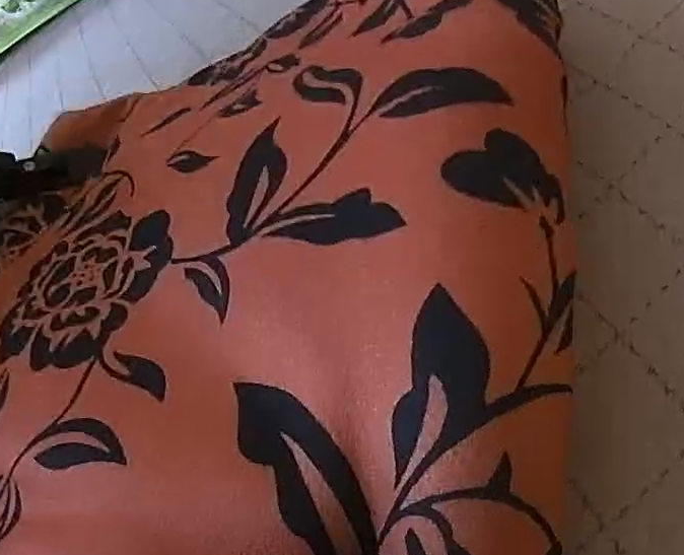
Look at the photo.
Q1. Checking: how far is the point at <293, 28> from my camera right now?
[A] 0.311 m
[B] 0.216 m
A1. B

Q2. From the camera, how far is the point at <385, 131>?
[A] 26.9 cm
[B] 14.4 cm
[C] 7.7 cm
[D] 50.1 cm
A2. B

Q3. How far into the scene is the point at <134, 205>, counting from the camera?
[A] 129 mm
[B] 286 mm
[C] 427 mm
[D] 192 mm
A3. D

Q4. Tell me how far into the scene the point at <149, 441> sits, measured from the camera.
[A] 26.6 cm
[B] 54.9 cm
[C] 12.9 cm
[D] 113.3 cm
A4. C

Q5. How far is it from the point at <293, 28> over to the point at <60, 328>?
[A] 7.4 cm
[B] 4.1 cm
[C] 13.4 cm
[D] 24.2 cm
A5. C

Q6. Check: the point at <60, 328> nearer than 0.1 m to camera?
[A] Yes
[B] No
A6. B

